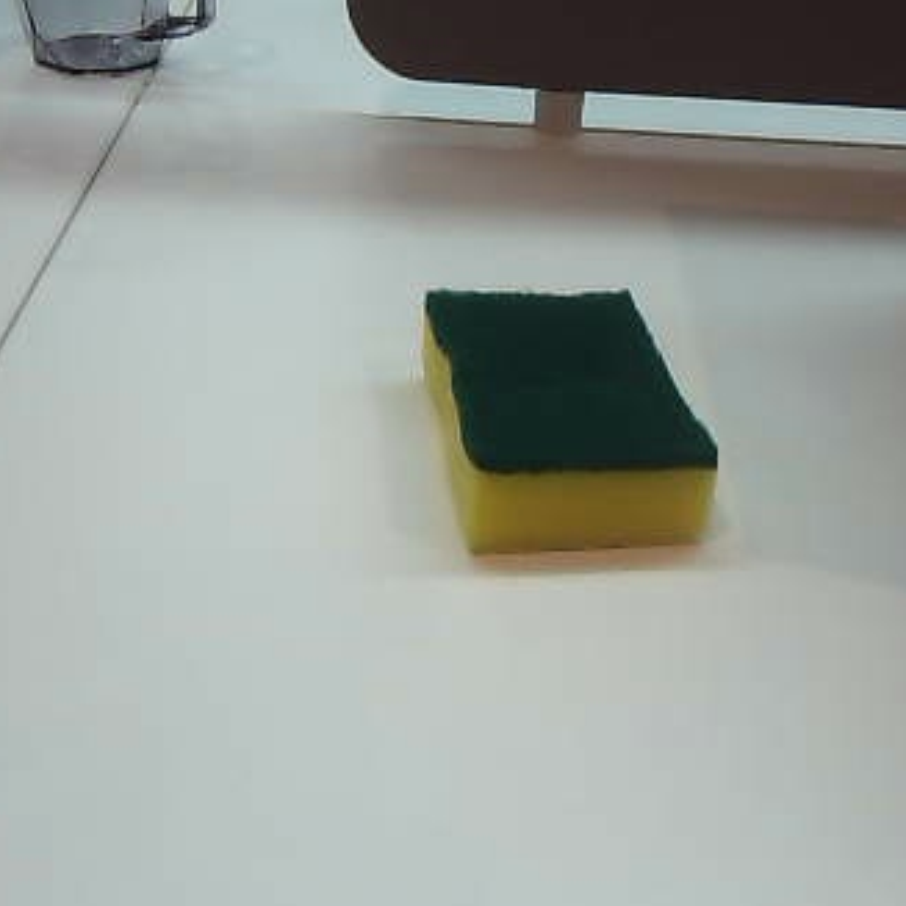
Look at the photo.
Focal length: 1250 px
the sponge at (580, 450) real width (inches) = 3
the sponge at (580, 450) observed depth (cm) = 34
